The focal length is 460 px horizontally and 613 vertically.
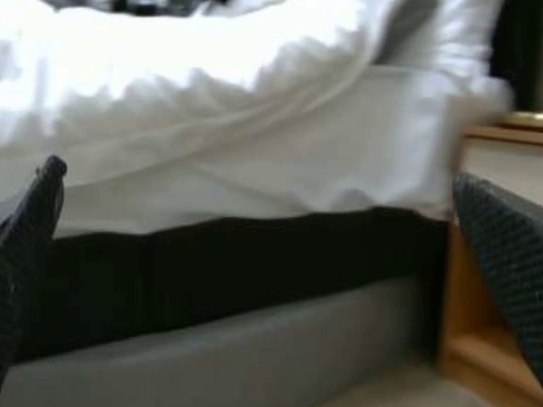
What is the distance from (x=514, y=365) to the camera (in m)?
0.96

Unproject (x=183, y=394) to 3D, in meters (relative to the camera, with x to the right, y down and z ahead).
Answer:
(-0.136, 0.220, 0.686)

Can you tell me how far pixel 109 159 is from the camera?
21.58 inches

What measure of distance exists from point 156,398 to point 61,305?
17.5 cm

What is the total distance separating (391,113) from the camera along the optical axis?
872 mm

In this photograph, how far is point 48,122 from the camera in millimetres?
499

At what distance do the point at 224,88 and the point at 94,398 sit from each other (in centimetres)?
37.4

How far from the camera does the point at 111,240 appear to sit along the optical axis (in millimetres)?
615

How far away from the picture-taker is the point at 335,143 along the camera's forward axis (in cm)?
79.9

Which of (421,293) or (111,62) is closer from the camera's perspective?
(111,62)

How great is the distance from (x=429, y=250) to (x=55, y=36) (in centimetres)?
81.5

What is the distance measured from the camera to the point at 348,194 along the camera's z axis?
2.690 feet

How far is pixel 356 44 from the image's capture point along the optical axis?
2.506 ft

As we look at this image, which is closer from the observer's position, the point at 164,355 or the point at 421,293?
the point at 164,355

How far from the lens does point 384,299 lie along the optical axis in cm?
98.4

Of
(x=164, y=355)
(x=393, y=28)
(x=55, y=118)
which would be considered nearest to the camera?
(x=55, y=118)

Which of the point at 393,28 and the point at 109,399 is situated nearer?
the point at 109,399

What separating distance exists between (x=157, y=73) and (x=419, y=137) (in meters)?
0.54

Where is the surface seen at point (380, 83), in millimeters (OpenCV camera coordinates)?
(197, -165, 856)

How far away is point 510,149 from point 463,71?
0.17m

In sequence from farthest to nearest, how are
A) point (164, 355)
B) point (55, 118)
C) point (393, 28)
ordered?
point (393, 28)
point (164, 355)
point (55, 118)

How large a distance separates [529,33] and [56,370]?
1100 mm

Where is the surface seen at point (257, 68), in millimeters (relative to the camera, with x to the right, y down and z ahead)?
(-22, -145, 652)
